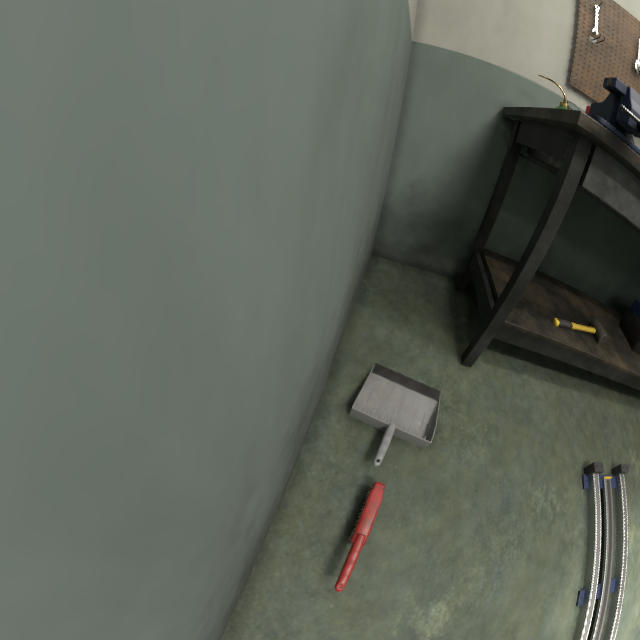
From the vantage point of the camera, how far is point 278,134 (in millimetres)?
105

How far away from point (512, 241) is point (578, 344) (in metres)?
0.58

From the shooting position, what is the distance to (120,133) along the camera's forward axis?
0.04 metres

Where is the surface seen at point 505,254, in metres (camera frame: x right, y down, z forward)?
(0.896, -0.316, 1.098)

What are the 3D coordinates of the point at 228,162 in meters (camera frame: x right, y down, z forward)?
(-0.032, -0.054, 0.081)

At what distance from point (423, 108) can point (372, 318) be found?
0.89 metres

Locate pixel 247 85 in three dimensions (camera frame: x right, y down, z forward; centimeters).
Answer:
(-2.5, -8.2, 7.0)

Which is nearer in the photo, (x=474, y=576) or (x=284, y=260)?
(x=284, y=260)

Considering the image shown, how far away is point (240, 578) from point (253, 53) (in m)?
0.62

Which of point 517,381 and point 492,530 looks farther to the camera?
point 517,381

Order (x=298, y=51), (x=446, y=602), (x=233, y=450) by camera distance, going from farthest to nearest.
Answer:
1. (x=446, y=602)
2. (x=233, y=450)
3. (x=298, y=51)

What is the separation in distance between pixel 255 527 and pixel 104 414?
0.40 meters

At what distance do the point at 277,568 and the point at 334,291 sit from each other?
623mm

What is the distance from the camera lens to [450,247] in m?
1.19

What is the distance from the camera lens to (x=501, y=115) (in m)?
0.70

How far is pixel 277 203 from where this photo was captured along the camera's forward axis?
131 mm

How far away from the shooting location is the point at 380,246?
131.6 cm

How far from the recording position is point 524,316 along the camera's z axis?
76.0 cm

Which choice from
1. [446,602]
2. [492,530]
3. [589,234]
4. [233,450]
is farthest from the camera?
[589,234]

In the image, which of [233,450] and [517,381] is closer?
[233,450]

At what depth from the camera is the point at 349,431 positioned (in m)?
0.72

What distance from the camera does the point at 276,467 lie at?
361 millimetres

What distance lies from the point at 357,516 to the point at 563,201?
0.92 meters
